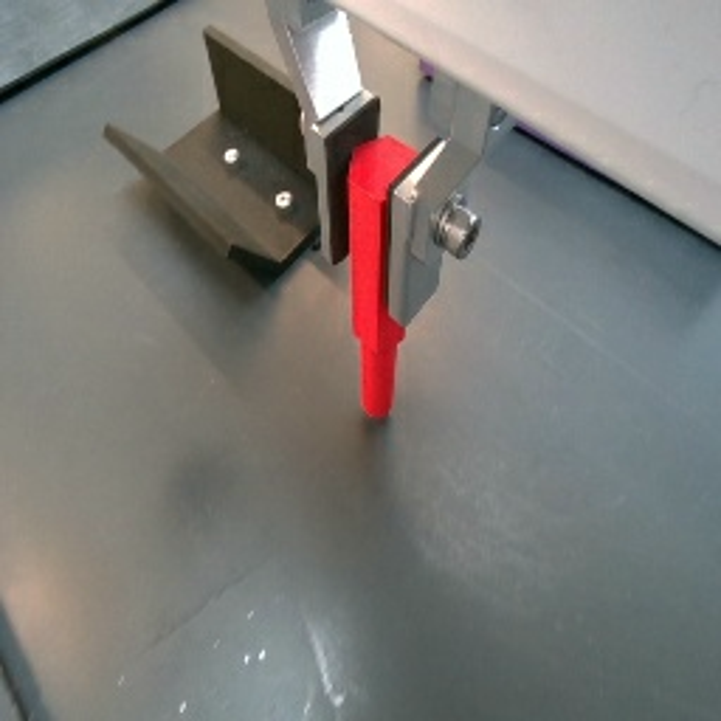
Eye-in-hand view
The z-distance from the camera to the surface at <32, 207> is 29 centimetres.
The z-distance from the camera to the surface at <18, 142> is 32 centimetres.
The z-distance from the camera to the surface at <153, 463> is 21 centimetres.
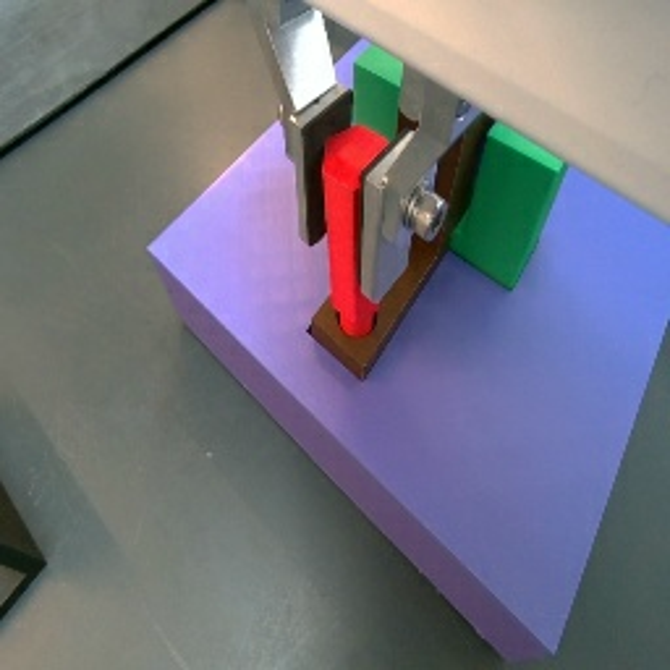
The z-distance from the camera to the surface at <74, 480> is 23 centimetres.
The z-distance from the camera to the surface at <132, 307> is 27 centimetres.
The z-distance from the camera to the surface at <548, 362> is 18 centimetres.
